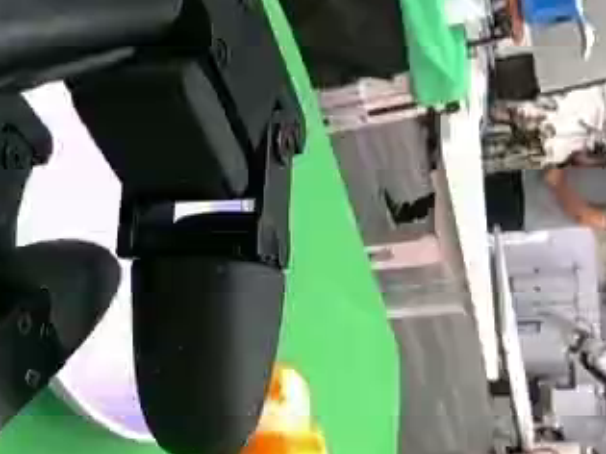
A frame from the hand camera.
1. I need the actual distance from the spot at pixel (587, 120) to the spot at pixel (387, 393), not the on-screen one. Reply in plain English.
Estimated: 508 centimetres.
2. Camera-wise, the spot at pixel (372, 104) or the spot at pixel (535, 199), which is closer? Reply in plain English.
The spot at pixel (372, 104), it seems.
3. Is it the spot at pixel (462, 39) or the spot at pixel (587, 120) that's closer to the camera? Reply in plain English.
It's the spot at pixel (462, 39).
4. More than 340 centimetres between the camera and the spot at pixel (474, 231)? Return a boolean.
false
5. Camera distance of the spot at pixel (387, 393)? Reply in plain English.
76 centimetres or so.
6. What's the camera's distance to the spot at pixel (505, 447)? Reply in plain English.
299 centimetres from the camera.
